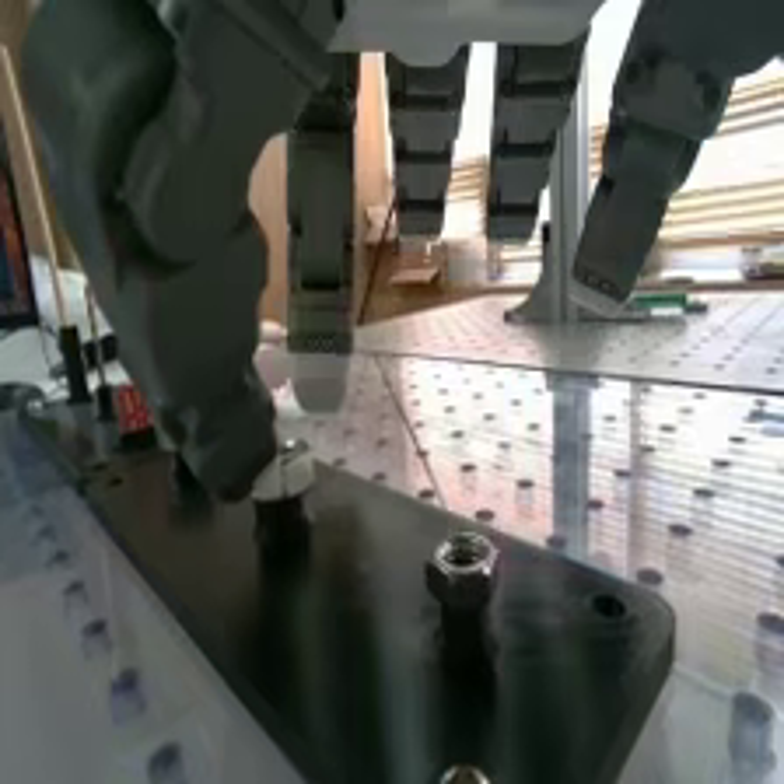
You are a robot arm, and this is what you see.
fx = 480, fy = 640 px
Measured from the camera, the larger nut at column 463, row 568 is 9 cm away.
